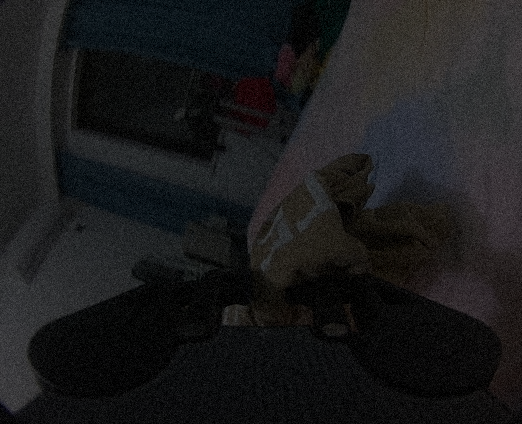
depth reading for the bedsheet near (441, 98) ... 0.7ft
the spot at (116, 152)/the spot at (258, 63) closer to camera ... the spot at (258, 63)
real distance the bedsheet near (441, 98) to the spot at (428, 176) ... 0.4ft
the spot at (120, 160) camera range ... 6.3ft
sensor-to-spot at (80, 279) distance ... 4.7ft
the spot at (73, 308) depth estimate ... 4.0ft
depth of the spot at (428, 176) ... 0.8ft
